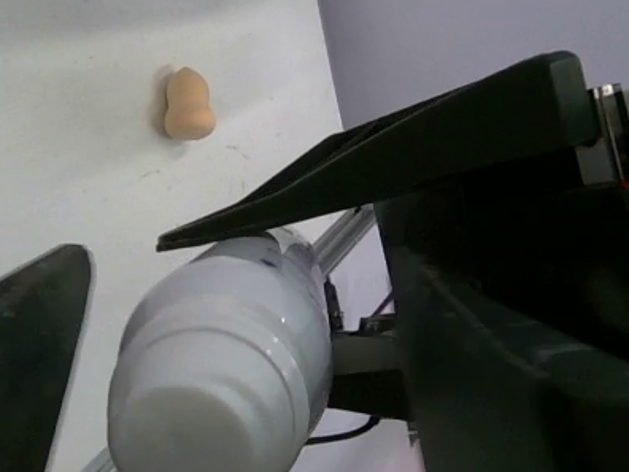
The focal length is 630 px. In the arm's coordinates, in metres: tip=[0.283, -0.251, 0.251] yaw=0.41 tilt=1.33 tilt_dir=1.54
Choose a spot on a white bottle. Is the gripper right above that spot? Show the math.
White bottle: at (219, 383)
Where the gripper would land: (237, 260)
Error right in the image ≈ -0.040 m
Error up in the image ≈ -0.023 m
Image right, in the arm's axes = (cos(yaw), sin(yaw)) = (cos(0.41), sin(0.41)) = (0.917, 0.399)
Image up, in the arm's axes = (-sin(yaw), cos(yaw)) = (-0.399, 0.917)
Move = error right × image right + error up × image up = -0.040 × (0.917, 0.399) + (-0.023) × (-0.399, 0.917) = (-0.028, -0.037) m
New position = tip + move = (0.283, -0.251) + (-0.028, -0.037) = (0.255, -0.288) m
Length of the move = √((-0.028)² + (-0.037)²) = 0.046 m
Lined up (within 0.02 m)? 0.046 ≥ 0.02, so no
